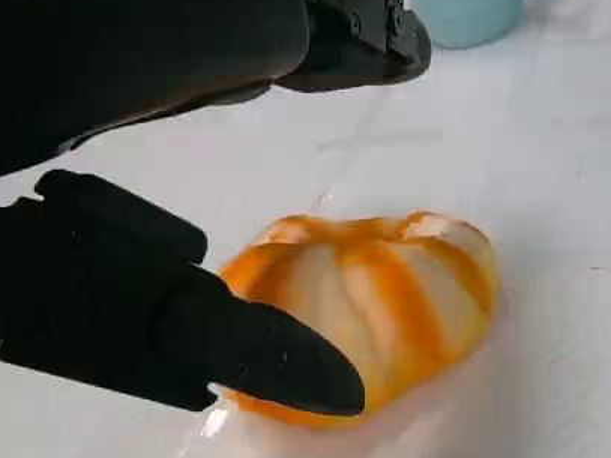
I'd like the distance from the camera to the spot at pixel (578, 319). Round it. About 21 cm
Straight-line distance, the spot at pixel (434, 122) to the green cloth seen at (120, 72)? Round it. No green cloth visible
depth from camera for the roll seen at (377, 298)
Round it. About 18 cm
distance the spot at pixel (439, 451) and the spot at pixel (288, 108)
Round it. About 29 cm
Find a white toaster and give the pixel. Not found
